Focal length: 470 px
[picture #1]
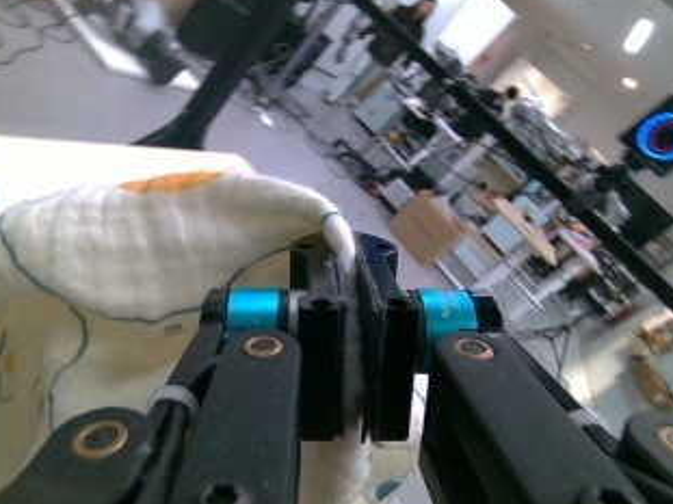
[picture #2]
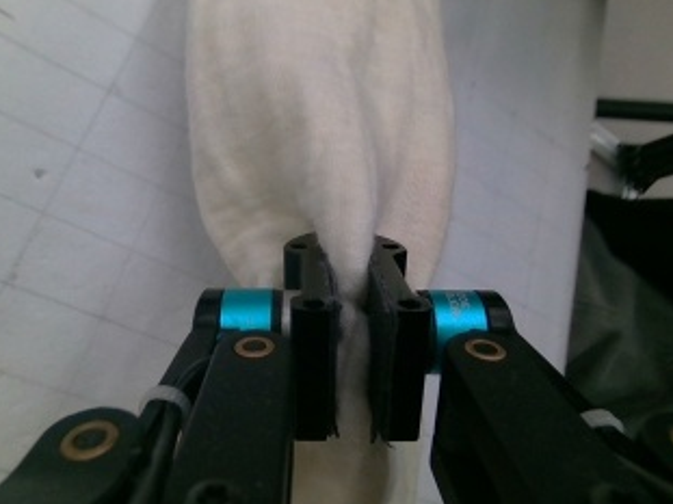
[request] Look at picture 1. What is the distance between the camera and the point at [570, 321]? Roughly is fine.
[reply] Roughly 18 ft.
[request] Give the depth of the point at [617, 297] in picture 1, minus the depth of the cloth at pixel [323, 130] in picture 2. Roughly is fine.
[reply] 18 ft.
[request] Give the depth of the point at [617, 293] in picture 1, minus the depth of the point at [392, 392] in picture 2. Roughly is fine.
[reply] 18 ft.
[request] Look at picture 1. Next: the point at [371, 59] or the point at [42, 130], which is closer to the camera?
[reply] The point at [42, 130].
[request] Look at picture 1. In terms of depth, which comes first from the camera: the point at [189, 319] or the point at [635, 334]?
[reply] The point at [189, 319].
